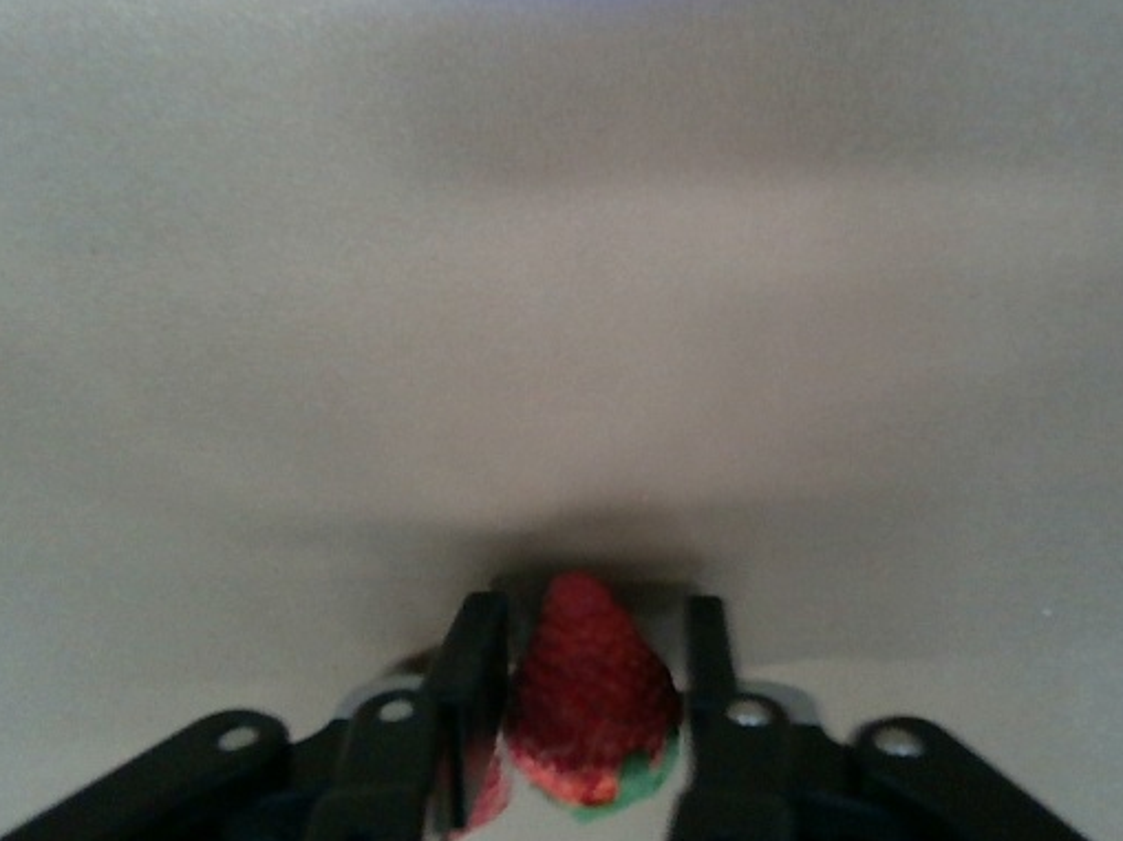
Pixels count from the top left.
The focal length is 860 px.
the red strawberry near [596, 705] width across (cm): 3
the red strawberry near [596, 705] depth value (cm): 14
